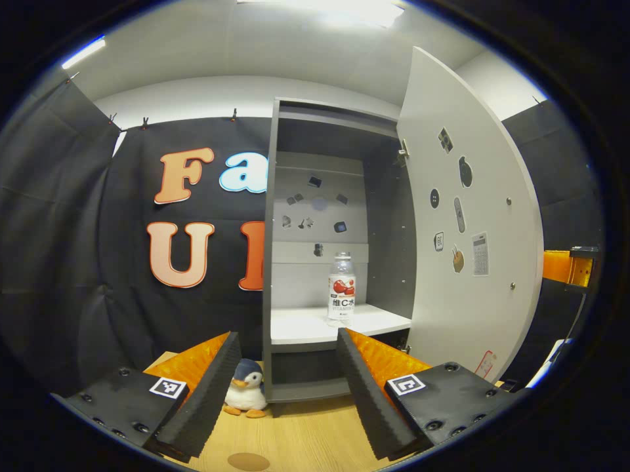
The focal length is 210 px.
How far away does the point at (401, 376) sit from the point where this was shot in millimeters? A rough figure will do. Return JSON.
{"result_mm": 77}
Give the depth of the point at (289, 256) relative to the camera. In millimeters, please. A rough figure will do. Return JSON.
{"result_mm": 656}
The point at (279, 305) is how far from the camera in millimeters? A rough figure will do. Return JSON.
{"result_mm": 644}
What depth would a depth sensor at the camera report for the point at (162, 130) in millimeters? A rough figure will do. Return JSON.
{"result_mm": 719}
What depth does the camera see the point at (210, 232) at in millimeters? A rough figure will do. Return JSON.
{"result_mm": 718}
What is the true 3D distance from the point at (401, 376) to the point at (188, 204) in millimeters? A rough figure will do. Return JSON.
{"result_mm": 877}
For the log: distance between the point at (210, 232) and the point at (162, 130) in millimeters? A rough figure will do. Return JSON.
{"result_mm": 695}
